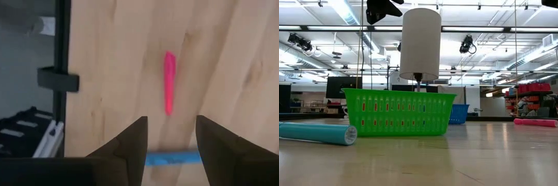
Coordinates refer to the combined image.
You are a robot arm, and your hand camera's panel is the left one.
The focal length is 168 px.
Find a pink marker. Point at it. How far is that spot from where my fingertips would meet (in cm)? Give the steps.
Where the fingertips would meet: at (173, 122), depth ≈ 10.9 cm
Pink marker: at (169, 82), depth ≈ 22.3 cm
Ahead = object depth - fingertip depth = 22.3 - 10.9 = 11.4 cm
Right of the fingertips ≈ 0.7 cm
Down from the fingertips ≈ -3.4 cm
Total distance = √(ahead² + right² + down²) = √(11.4² + 0.7² + (-3.4)²) = 11.9 cm
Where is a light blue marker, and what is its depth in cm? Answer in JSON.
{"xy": [171, 156], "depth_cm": 25.1}
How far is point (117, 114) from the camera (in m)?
0.253
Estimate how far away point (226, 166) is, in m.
0.069
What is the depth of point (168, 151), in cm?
26.3
